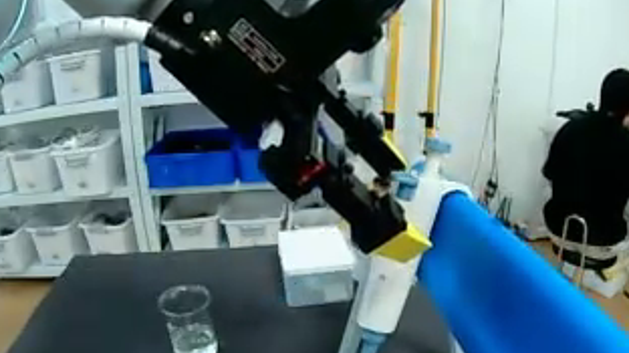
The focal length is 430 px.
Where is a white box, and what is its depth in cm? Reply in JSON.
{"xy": [315, 255], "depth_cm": 62.8}
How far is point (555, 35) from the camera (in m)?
2.42
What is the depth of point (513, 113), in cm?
256.0
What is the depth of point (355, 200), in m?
0.20
